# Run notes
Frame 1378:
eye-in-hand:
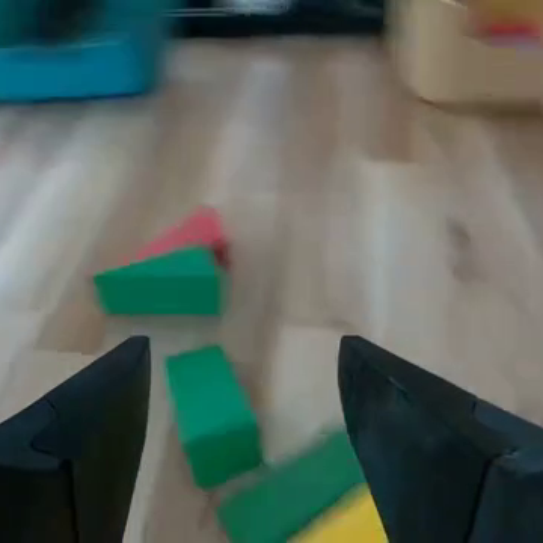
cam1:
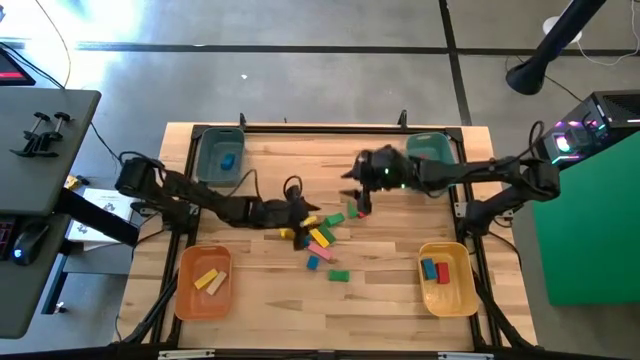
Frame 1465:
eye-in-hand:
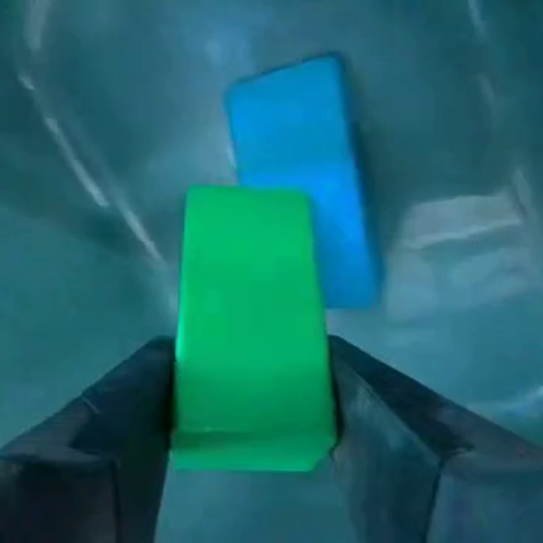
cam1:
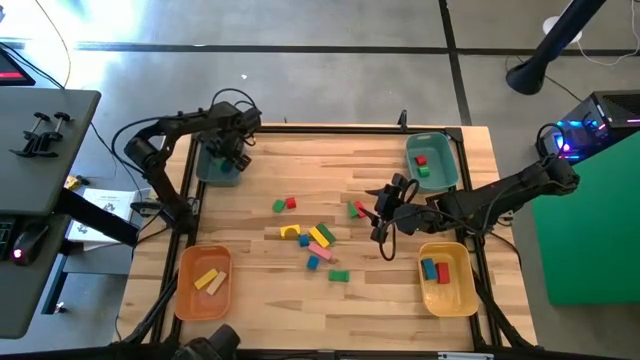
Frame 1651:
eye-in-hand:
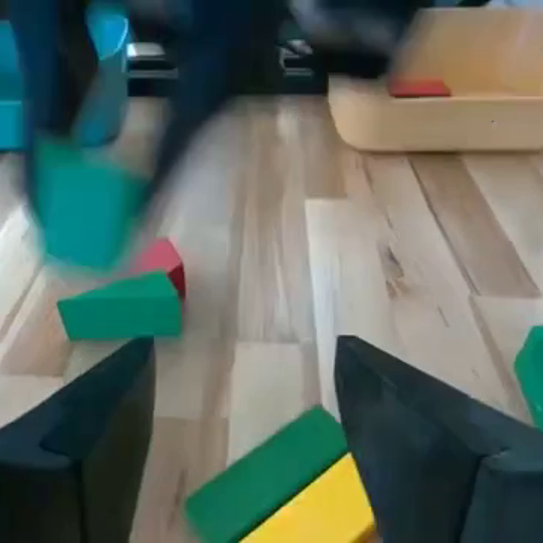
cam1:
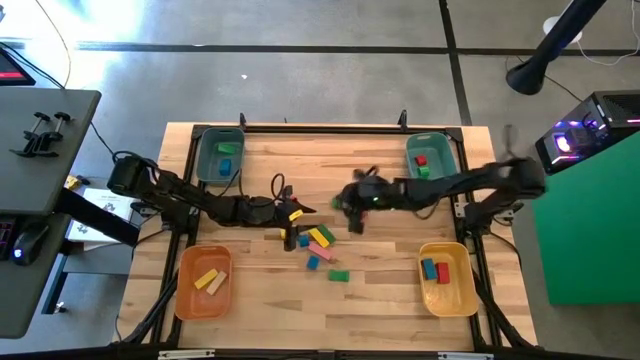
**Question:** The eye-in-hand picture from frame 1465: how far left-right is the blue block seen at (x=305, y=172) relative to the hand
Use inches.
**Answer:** right by 0.5 in

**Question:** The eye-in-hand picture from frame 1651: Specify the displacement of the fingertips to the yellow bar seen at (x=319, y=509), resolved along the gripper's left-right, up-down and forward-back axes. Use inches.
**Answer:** right by 1.3 in, down by 3.6 in, forward by 1.9 in

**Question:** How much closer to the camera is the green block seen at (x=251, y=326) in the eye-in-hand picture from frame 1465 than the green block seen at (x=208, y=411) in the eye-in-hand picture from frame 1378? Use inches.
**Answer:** 4.0 in

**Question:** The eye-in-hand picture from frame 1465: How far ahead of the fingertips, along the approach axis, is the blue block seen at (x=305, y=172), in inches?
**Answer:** 0.8 in

